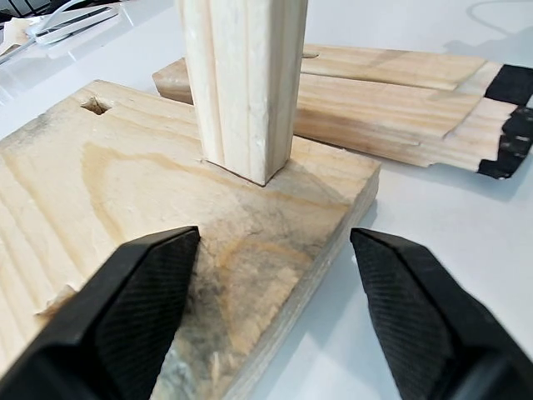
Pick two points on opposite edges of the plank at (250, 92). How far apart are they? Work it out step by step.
Real size ~ 4.3 cm
Endpoints: (192, 92), (296, 92)
Size in pixels = 296 - 192 = 104 px
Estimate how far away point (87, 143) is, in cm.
15.4
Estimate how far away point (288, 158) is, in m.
0.12
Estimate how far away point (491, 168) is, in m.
0.12
